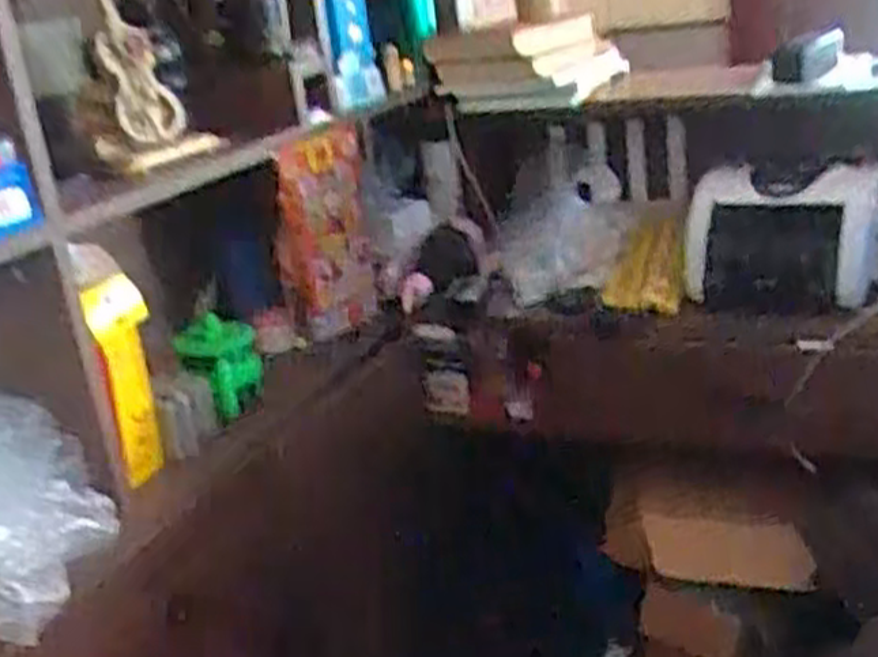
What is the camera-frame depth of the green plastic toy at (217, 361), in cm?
126.1
